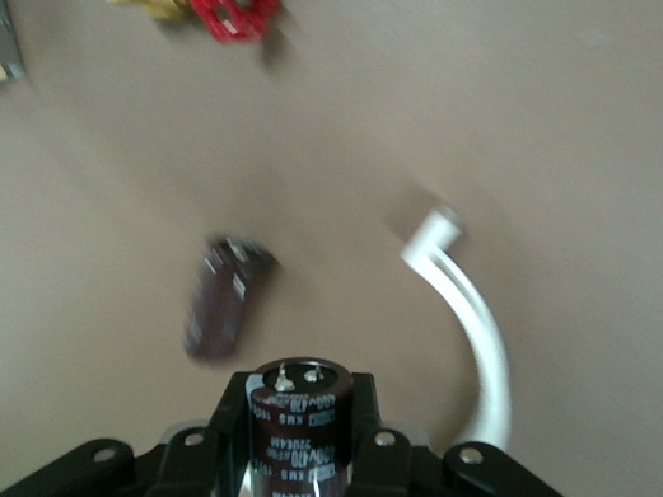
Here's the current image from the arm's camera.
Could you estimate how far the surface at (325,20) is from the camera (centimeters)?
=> 22.2 cm
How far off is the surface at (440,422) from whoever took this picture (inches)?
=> 9.9 in
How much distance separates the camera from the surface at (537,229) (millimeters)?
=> 215 mm
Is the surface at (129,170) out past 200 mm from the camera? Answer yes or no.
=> yes
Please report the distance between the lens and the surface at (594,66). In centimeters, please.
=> 19.4 cm
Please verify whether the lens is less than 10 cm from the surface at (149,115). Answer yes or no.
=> no
